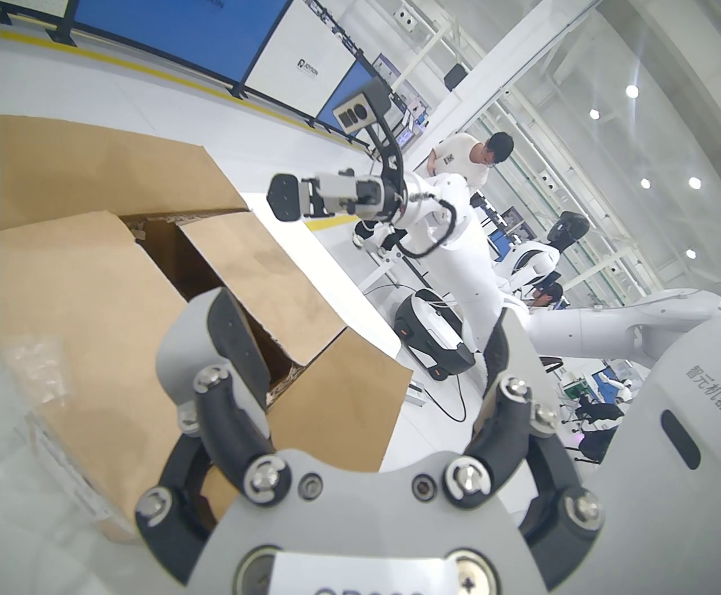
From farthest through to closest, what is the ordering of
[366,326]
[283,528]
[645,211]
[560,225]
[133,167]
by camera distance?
[645,211] > [560,225] > [366,326] > [133,167] > [283,528]

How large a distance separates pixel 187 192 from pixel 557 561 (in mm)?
423

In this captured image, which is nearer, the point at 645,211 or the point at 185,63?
the point at 185,63

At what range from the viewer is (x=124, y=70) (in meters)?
1.625

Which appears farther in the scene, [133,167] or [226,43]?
[226,43]

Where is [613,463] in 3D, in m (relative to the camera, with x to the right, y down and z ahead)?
(0.329, 0.223, 0.330)

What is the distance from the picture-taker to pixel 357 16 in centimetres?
488.5

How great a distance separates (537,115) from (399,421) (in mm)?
7538

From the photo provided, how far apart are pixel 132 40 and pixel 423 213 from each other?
2780mm

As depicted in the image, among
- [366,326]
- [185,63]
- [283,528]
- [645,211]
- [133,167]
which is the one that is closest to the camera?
[283,528]

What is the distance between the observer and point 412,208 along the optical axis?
37.0cm

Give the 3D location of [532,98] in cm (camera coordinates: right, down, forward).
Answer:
(383.8, -465.3, 596.4)

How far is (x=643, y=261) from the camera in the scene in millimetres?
5454

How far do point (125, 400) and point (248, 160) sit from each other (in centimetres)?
238.3

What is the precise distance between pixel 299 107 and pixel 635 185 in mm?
6653

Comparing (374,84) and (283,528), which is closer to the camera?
(283,528)

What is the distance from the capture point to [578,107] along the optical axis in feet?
18.034

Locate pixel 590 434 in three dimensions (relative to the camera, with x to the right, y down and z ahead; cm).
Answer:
(337.3, 207.9, 385.1)

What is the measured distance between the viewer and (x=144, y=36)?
67.89 inches

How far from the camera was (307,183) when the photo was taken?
1.119ft

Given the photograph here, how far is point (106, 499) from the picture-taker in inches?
5.79

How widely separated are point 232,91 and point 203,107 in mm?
795

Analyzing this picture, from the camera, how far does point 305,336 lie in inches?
13.63
